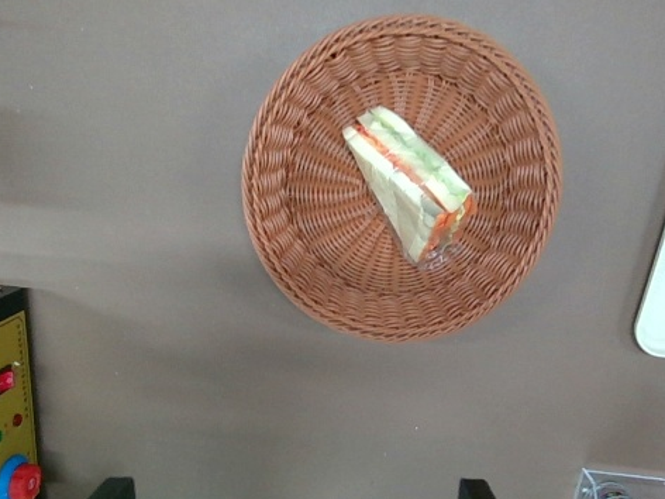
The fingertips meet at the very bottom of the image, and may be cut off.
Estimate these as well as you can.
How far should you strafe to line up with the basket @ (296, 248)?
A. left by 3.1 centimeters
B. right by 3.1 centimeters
A
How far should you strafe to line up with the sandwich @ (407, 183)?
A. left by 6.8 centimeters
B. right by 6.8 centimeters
B
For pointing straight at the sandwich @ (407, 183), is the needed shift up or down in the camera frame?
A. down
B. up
B
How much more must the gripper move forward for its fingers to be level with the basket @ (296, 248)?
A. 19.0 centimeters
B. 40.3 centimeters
B
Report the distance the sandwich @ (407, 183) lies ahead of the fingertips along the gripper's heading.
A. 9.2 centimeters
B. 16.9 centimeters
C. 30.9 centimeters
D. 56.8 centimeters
C
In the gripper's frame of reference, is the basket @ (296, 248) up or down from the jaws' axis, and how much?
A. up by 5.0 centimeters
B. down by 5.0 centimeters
A
